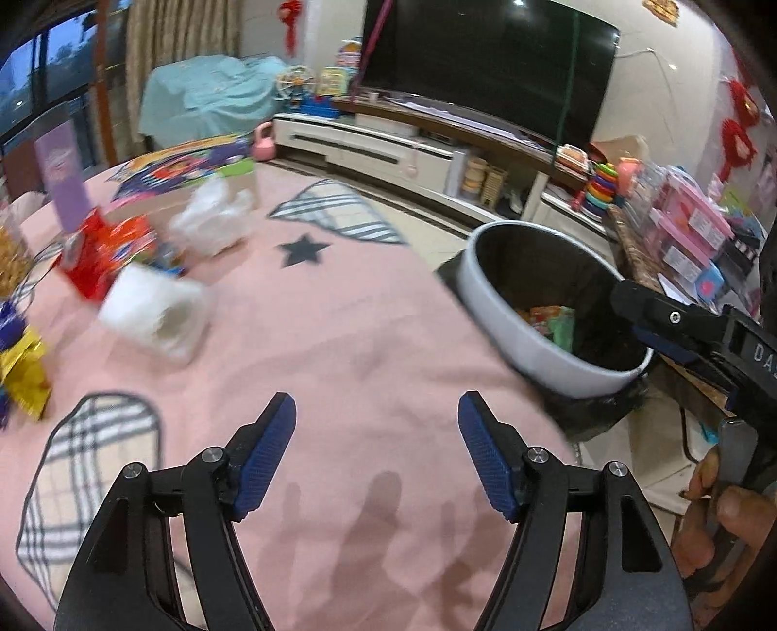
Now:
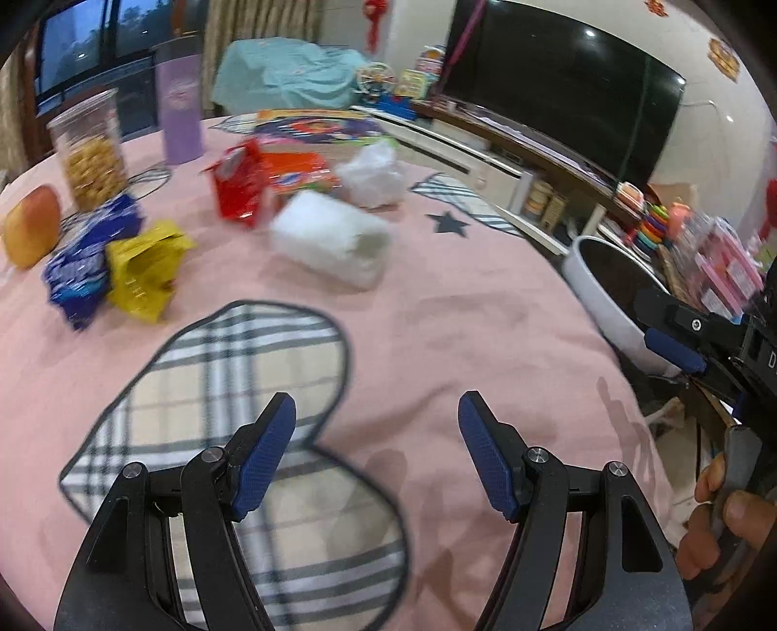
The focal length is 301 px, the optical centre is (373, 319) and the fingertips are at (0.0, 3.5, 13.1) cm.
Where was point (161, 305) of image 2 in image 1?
[42, 403]
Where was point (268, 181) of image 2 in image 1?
[106, 259]
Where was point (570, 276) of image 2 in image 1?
[464, 283]
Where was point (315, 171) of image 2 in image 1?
[143, 236]
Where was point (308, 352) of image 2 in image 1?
[132, 444]
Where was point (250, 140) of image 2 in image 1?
[95, 214]
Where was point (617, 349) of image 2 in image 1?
[528, 376]
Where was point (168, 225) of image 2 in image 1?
[31, 331]
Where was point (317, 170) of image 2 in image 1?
[145, 235]
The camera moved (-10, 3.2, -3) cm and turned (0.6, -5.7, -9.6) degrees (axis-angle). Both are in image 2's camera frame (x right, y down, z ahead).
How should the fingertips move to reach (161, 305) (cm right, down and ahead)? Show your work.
Same point in image 1: (42, 403)
Lens distortion: too large to triangulate
Estimated depth ≈ 15.8 cm
Right of the camera ≈ -13.6 cm
Down from the camera ≈ -0.9 cm
From the fingertips = (right, down, depth) − fingertips = (-13.6, -0.9, 15.8) − (0.0, 3.5, 13.1) = (-13.6, -4.4, 2.7) cm
Between the fingers? no
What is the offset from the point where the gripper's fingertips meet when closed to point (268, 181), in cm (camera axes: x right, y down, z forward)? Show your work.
Same point in image 1: (106, 259)
Lens distortion: too large to triangulate
Estimated depth ≈ 21.6 cm
Right of the camera ≈ -8.6 cm
Down from the camera ≈ -11.2 cm
From the fingertips = (right, down, depth) − fingertips = (-8.6, -11.2, 21.6) − (0.0, 3.5, 13.1) = (-8.6, -14.7, 8.5) cm
Between the fingers? no
